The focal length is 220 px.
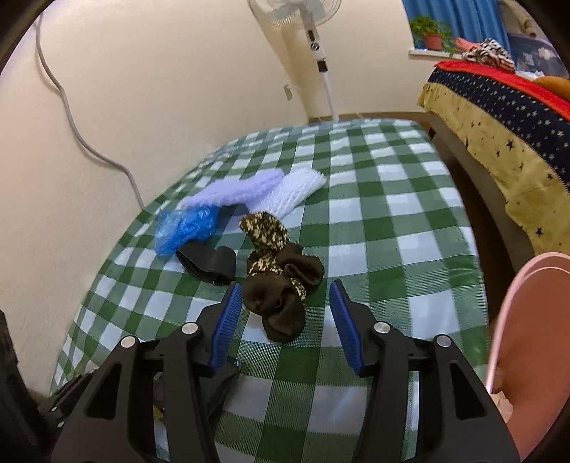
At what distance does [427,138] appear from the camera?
265mm

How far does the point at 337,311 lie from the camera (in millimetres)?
101

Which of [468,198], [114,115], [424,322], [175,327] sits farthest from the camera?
[468,198]

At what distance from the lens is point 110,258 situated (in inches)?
10.03

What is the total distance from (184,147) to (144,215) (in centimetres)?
20.1

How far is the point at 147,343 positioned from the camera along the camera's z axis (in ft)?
0.226

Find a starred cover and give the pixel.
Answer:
(505, 118)

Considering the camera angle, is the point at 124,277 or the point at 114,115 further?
the point at 114,115

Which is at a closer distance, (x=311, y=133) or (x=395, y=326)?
(x=395, y=326)

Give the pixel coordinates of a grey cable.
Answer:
(70,118)

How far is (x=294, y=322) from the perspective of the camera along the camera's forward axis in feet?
0.421

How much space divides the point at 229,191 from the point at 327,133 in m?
0.219

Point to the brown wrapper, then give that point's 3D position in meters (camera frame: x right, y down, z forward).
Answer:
(281, 285), at (-0.002, 0.030, 0.126)

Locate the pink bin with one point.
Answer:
(527, 342)

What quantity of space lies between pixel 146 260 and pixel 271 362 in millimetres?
213

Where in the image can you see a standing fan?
(314, 32)

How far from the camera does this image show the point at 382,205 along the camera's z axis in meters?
0.197

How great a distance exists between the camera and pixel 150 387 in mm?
57

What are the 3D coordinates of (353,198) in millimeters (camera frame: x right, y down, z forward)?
(72, -38, 218)

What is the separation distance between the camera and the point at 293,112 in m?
1.081

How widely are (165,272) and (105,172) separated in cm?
22.9

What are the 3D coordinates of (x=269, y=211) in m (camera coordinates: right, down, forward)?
(-0.016, -0.024, 0.232)
